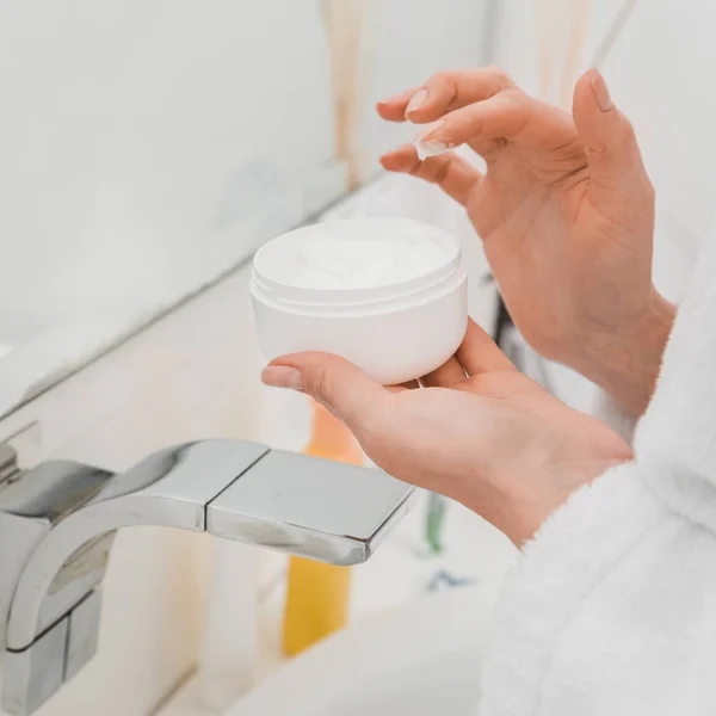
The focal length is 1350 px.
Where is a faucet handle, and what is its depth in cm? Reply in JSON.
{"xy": [309, 507], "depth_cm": 57.5}
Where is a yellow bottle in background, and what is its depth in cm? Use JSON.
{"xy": [312, 576], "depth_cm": 81.7}
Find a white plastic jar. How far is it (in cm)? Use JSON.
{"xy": [363, 294], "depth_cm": 55.7}
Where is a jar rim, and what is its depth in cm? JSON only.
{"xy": [364, 291], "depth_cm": 55.6}
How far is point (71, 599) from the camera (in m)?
0.636
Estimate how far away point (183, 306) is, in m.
0.726
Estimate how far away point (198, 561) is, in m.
0.800
